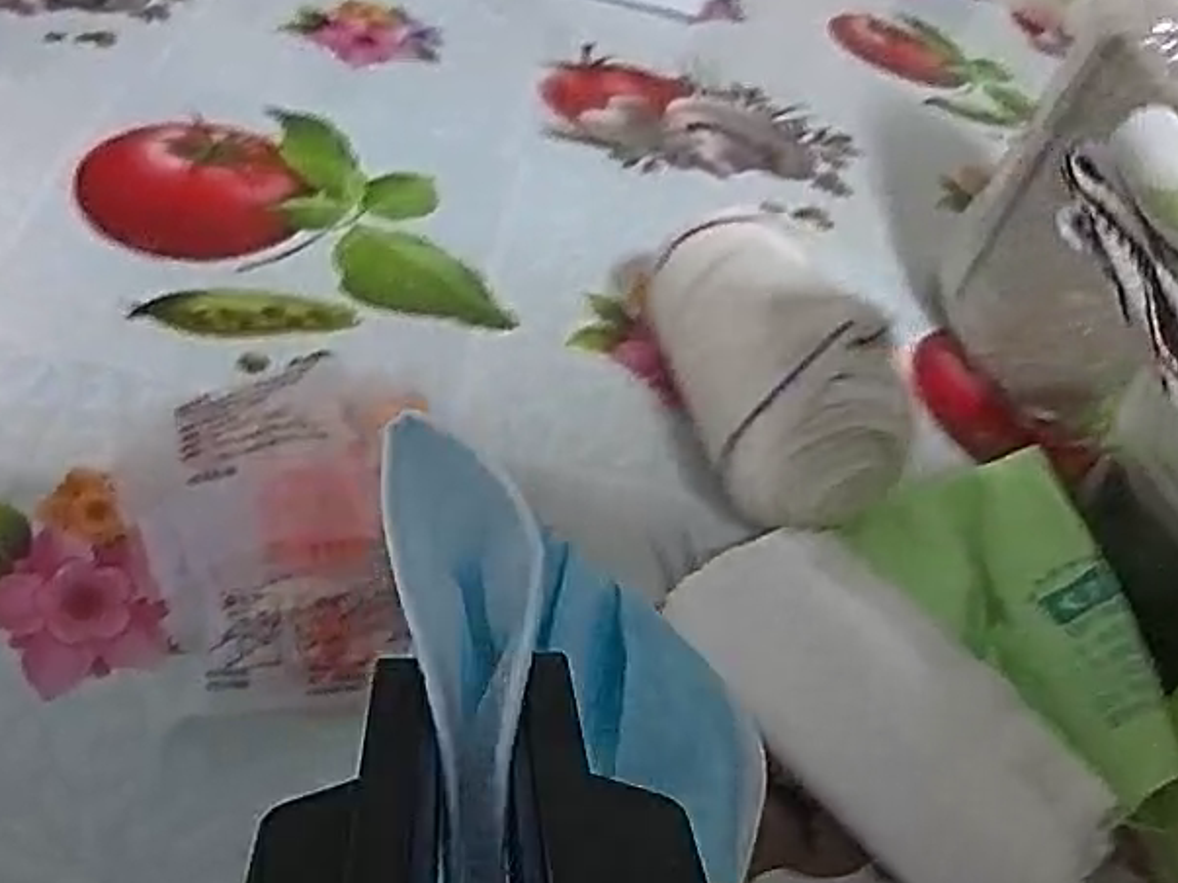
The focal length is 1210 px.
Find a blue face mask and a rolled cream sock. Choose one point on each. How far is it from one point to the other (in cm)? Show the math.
Blue face mask: at (462, 602), depth ≈ 12.0 cm
Rolled cream sock: at (784, 368), depth ≈ 25.9 cm
Gap across the image ≈ 7.6 cm
Depth gap = 25.9 − 12.0 = 13.9 cm
Straight-line distance = √(gap across the image² + depth gap²) = √(7.6² + 13.9²) = 15.8 cm
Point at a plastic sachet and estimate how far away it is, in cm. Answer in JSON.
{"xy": [266, 544], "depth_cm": 21.8}
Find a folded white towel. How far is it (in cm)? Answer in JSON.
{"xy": [891, 739], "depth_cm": 21.7}
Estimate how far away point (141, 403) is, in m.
0.270
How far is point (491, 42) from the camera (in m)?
0.435
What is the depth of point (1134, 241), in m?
0.147
